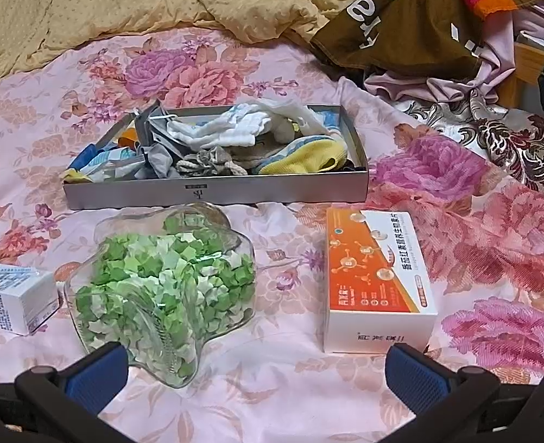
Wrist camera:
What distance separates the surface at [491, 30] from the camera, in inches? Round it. The depth of the surface at [491, 30] is 20 inches.
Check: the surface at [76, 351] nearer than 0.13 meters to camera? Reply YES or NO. NO
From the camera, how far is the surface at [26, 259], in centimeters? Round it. From where the picture was taken, the surface at [26, 259] is about 35 centimeters away.
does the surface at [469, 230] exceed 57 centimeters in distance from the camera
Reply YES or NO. NO
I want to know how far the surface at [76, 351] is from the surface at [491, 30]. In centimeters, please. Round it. The surface at [76, 351] and the surface at [491, 30] are 67 centimeters apart.
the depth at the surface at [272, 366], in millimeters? The surface at [272, 366] is at a depth of 260 millimeters.
